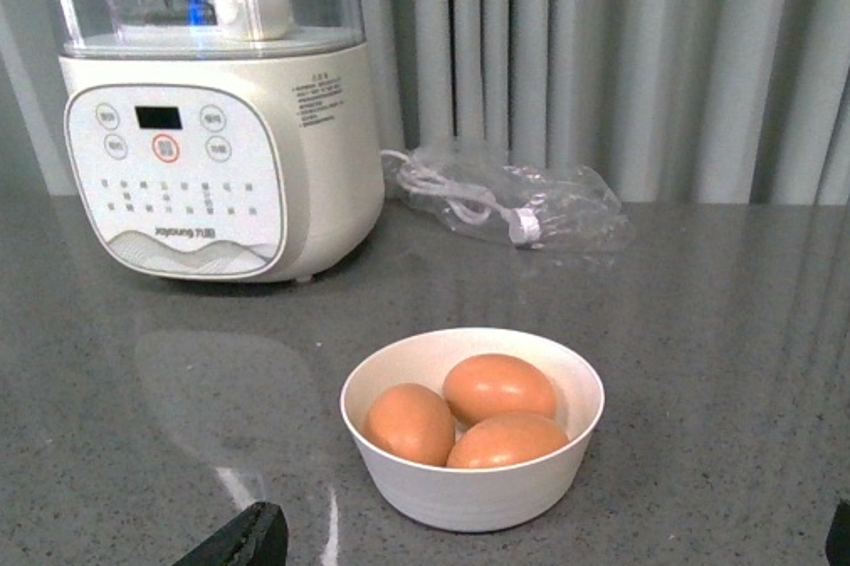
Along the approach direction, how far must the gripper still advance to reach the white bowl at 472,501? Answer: 13.3 centimetres
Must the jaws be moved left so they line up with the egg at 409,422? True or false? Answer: True
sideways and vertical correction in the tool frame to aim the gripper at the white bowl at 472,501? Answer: 1.5 centimetres to the left, 11.2 centimetres down
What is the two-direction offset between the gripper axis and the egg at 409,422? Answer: 4.4 centimetres to the left, 9.8 centimetres down
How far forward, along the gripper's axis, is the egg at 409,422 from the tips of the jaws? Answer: 16.9 centimetres
